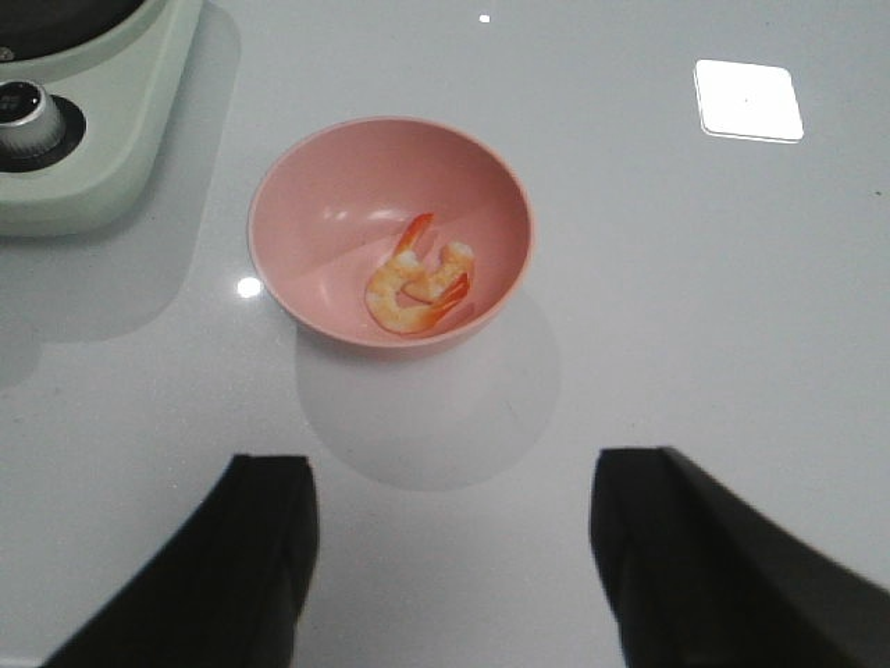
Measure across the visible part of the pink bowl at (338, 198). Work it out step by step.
Real size ≈ 13.2 cm
Edges: (249, 222), (532, 243)
Apparent size = √((532 - 249)² + (243 - 222)²) = 284 px
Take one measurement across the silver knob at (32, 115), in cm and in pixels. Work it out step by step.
Real size ≈ 3.5 cm
Edges: (32, 81), (32, 156)
Apparent size = 156 - 81 = 75 px
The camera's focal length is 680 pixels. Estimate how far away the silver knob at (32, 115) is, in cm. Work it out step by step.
Depth = focal length × real size / apparent size = 680 × 3.5 / 75 = 31.7 cm
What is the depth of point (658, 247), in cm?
39.6
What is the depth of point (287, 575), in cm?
10.0
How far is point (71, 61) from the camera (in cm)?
35.6
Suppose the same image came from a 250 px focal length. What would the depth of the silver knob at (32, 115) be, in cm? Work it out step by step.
Depth = focal length × real size / apparent size = 250 × 3.5 / 75 = 11.7 cm
